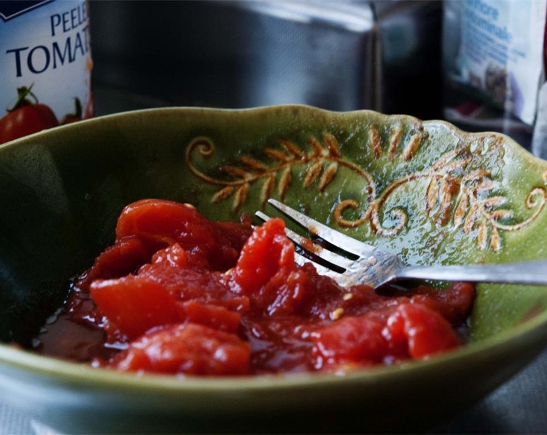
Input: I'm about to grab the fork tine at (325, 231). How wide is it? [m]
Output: 0.005m
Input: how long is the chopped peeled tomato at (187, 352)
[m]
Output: 0.040m
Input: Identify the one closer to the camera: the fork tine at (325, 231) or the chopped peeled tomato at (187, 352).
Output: the chopped peeled tomato
